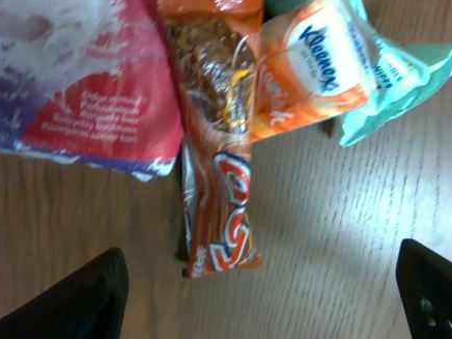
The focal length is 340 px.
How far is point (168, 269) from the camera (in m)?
0.220
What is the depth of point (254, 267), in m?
0.230
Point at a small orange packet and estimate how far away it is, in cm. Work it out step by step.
Location: (318, 50)
Edge pixels: (289, 12), (323, 119)
Size in pixels = √((323 − 289)² + (119 − 12)²) = 112 px
Real size ≈ 5.0 cm
Distance = focal length × real size ÷ size in pixels = 340 × 5.0 ÷ 112 = 15.2 cm
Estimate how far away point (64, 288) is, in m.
0.072
